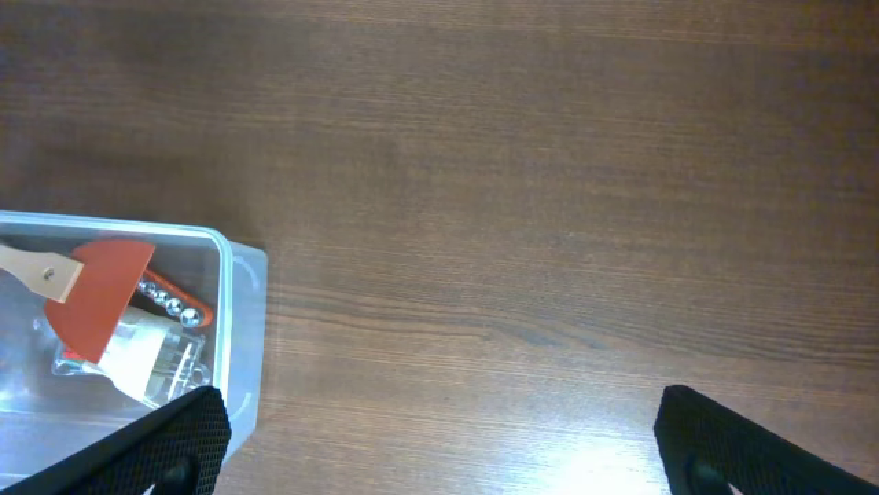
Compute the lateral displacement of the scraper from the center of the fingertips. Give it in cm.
Left by 28 cm
